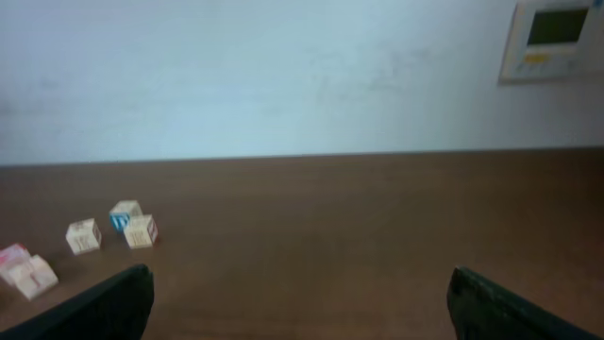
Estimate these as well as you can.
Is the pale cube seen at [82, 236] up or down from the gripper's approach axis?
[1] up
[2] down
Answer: [2]
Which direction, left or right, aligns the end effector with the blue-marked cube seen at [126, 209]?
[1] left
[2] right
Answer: [1]
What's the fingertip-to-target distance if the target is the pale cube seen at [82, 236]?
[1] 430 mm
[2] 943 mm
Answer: [1]
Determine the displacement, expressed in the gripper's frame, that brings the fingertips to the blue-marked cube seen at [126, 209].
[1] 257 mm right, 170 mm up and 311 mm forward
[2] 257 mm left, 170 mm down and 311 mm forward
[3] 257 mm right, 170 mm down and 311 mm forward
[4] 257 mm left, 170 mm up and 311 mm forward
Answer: [2]
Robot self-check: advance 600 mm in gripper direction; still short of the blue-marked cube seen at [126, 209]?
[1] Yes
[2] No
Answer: [2]
